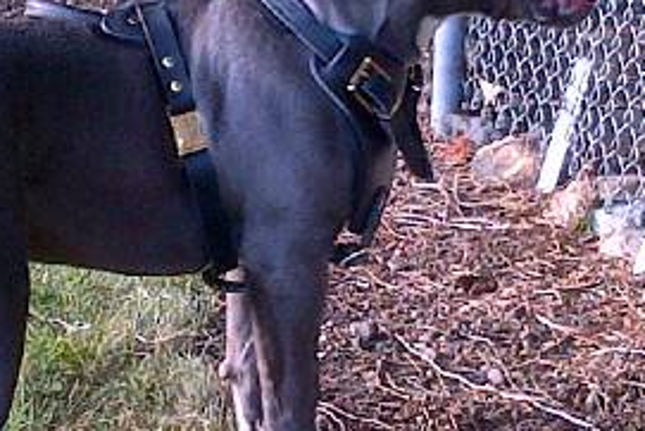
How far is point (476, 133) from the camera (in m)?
5.730
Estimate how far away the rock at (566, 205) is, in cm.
514.5
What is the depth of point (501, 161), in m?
5.438
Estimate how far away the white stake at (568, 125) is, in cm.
528.1
